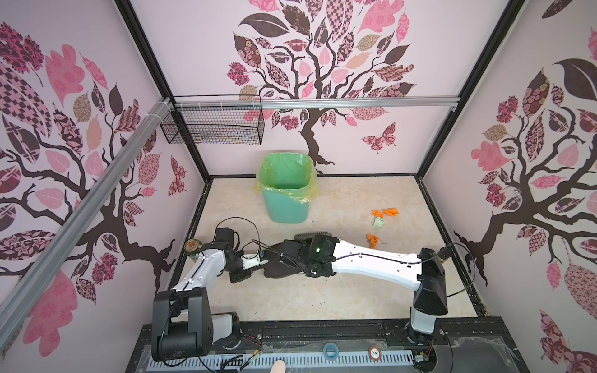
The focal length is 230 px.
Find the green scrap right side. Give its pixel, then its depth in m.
(378, 222), 1.032 m
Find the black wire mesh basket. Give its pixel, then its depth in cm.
(195, 119), 95.4 cm
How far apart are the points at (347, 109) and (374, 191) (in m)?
0.440
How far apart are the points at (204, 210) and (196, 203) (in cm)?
11.7
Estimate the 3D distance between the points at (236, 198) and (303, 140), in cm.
44.6
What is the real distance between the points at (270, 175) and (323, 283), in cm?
49.6
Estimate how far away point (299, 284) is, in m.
0.868
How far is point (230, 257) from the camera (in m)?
0.674
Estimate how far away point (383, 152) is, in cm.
118.3
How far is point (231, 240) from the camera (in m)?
0.746
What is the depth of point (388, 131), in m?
1.094
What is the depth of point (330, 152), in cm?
118.8
